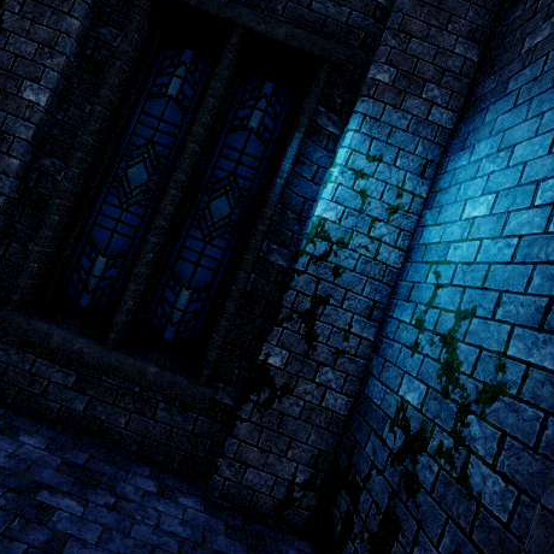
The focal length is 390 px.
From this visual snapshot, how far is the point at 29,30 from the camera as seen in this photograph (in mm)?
3295

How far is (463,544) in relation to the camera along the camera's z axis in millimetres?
2297

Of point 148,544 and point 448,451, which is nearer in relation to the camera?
point 448,451

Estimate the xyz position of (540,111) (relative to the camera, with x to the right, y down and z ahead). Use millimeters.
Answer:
(1896, -1222, 2922)

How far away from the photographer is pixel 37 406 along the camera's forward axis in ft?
12.3

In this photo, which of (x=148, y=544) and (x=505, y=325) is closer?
(x=505, y=325)

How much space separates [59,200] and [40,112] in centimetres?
86

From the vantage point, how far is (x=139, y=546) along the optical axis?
2839 mm

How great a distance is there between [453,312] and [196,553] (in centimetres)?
263

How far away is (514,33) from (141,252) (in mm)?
4112

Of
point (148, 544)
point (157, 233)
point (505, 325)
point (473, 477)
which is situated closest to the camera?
point (473, 477)

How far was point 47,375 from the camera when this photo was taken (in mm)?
3740

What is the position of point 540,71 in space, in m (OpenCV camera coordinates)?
(2.02, -1.61, 3.09)

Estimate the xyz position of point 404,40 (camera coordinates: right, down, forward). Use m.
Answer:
(1.26, -2.38, 3.81)

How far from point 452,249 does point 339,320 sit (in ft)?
3.85

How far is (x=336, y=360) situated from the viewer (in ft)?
12.6

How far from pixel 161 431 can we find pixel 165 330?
1.01 meters

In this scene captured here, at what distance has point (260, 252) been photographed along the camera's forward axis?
13.1 feet

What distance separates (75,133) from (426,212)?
370 centimetres

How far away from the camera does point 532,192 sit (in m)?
2.71

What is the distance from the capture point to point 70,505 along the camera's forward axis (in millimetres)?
2882

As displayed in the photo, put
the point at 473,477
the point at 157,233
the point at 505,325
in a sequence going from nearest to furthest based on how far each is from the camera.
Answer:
the point at 473,477
the point at 505,325
the point at 157,233

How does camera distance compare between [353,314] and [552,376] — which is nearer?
[552,376]
